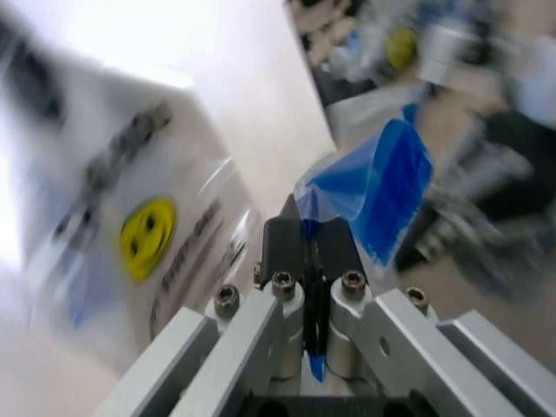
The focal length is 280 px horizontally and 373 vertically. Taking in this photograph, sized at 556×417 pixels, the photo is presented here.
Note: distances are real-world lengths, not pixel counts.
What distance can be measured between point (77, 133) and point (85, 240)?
12.1cm

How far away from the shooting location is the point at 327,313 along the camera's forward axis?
0.324 ft

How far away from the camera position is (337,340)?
93 mm

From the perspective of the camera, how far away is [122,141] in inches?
14.43

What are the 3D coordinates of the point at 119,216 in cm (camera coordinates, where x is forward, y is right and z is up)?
(36.6, -20.3, -0.6)

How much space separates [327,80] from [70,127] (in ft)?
3.295

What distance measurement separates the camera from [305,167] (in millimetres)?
681

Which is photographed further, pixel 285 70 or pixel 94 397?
pixel 285 70

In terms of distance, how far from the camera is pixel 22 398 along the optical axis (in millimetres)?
294

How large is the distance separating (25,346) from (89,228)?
0.420 feet

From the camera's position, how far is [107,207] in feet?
1.164

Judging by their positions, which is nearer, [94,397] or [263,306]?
[263,306]

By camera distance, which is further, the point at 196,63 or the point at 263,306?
the point at 196,63

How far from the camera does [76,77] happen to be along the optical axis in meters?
0.323

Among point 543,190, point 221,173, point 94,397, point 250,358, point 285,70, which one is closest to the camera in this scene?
point 250,358

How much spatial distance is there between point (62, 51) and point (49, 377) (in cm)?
27.7

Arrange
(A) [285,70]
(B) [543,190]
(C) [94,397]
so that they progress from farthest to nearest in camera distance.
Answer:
(A) [285,70], (C) [94,397], (B) [543,190]

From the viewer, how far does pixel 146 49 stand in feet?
1.315

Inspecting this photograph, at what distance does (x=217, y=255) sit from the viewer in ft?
1.528

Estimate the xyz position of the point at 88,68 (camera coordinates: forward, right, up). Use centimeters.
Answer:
(32.6, -21.8, 12.4)

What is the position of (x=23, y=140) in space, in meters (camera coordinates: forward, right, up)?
(0.263, -0.236, 0.049)

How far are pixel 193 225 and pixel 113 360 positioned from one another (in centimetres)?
19.7

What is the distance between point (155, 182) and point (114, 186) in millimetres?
52
